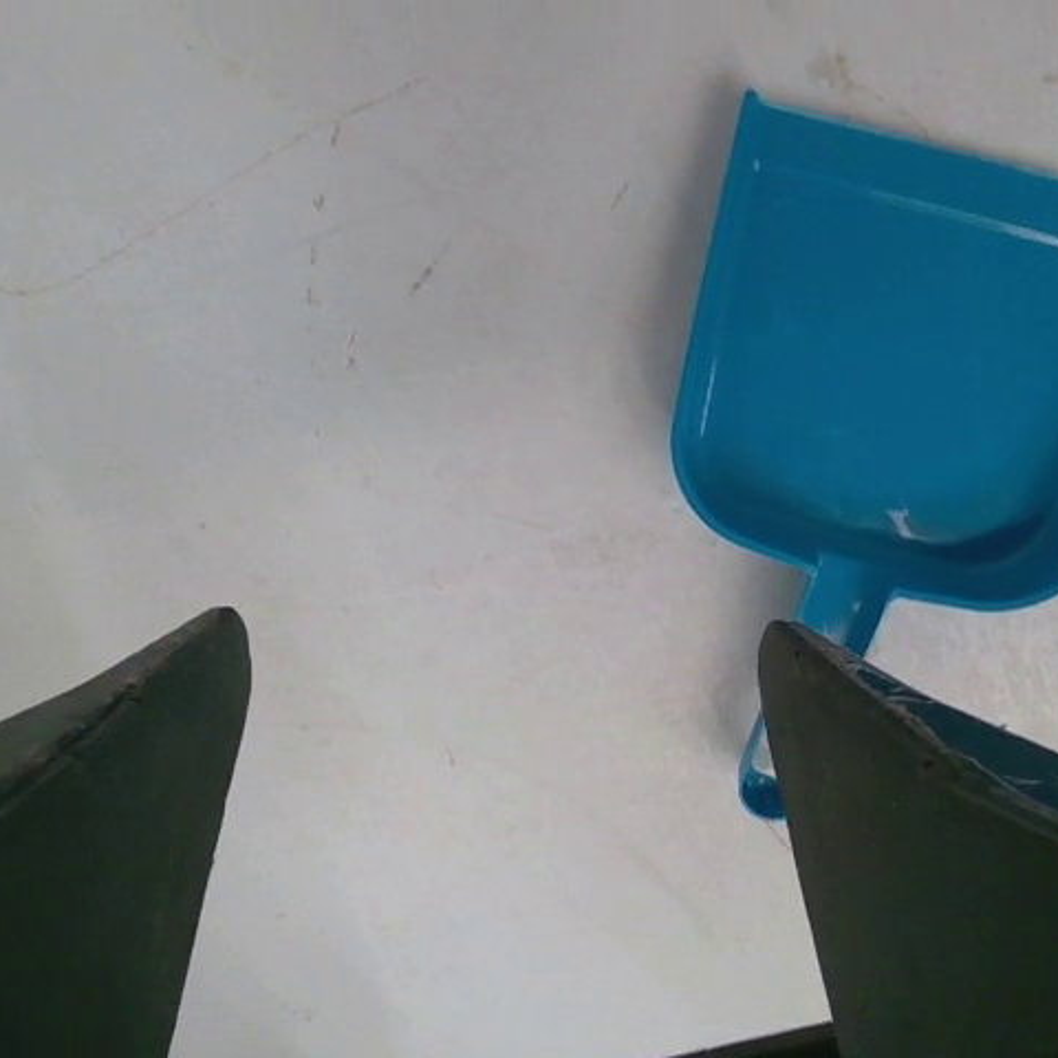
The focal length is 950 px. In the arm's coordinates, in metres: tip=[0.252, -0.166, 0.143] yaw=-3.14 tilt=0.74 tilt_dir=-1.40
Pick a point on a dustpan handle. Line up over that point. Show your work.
Dustpan handle: at (845, 596)
Where the gripper would land: (572, 523)
Error right in the picture ≈ 0.076 m
Error up in the picture ≈ -0.016 m
Picture right, in the arm's axes = (cos(yaw), sin(yaw)) = (cos(-3.14), sin(-3.14)) = (-1.000, -0.002)
Picture up, in the arm's axes = (-sin(yaw), cos(yaw)) = (0.002, -1.000)
Move = error right · picture right + error up · picture up = 0.076 · (-1.000, -0.002) + (-0.016) · (0.002, -1.000) = (-0.076, 0.016) m
Target = tip + move = (0.252, -0.166) + (-0.076, 0.016) = (0.176, -0.150) m
Distance to move = √((-0.076)² + 0.016²) = 0.078 m
Lined up to begin with (within 0.02 m)? 0.078 ≥ 0.02, so no
